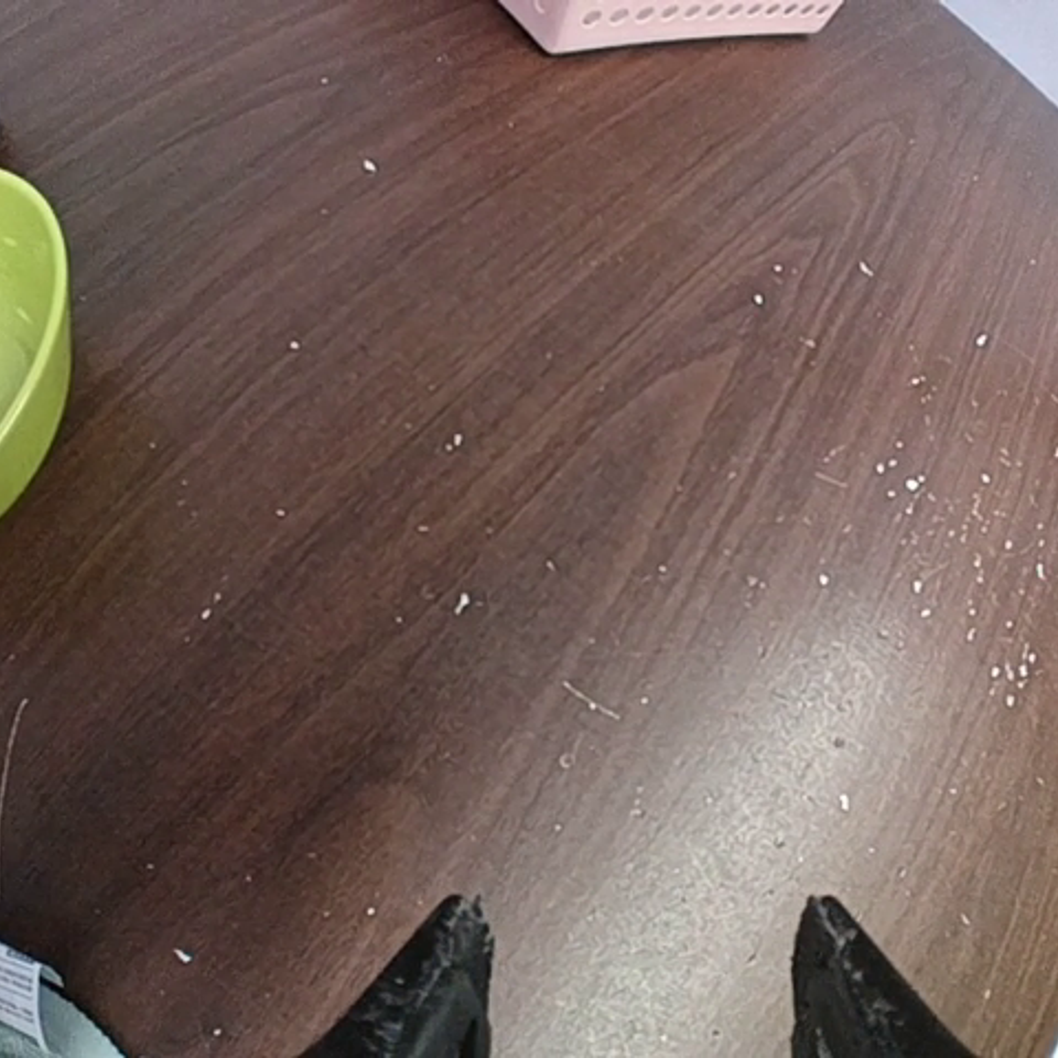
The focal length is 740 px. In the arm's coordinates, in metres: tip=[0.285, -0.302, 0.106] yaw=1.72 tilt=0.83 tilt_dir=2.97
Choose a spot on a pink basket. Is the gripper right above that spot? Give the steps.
Pink basket: pixel (580, 31)
Where the gripper would land: (516, 877)
Error right in the image ≈ -0.002 m
Error up in the image ≈ 0.318 m
Image right, in the arm's axes = (cos(yaw), sin(yaw)) = (cos(1.72), sin(1.72)) = (-0.149, 0.989)
Image up, in the arm's axes = (-sin(yaw), cos(yaw)) = (-0.989, -0.149)
Move = error right * image right + error up * image up = -0.002 * (-0.149, 0.989) + 0.318 * (-0.989, -0.149) = (-0.314, -0.049) m
New position = tip + move = (0.285, -0.302) + (-0.314, -0.049) = (-0.029, -0.351) m
Length of the move = sqrt((-0.314)^2 + (-0.049)^2) = 0.318 m
Lined up (within 0.02 m)? 0.318 >= 0.02, so no
